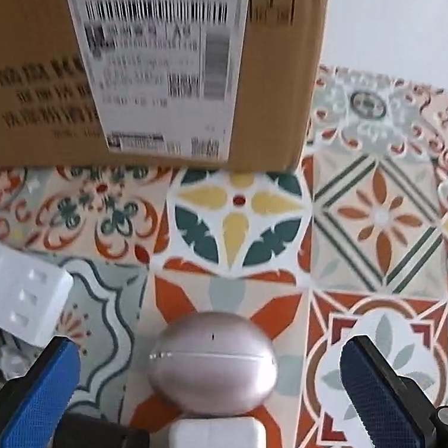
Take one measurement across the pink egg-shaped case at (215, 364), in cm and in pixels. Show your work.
Actual span ≈ 6.1 cm
Opposite edges: (148, 362), (277, 366)
Span in pixels = √((277 - 148)² + (366 - 362)²) = 129 px
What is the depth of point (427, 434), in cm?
6.1
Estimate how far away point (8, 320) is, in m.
0.19
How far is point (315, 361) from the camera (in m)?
0.18
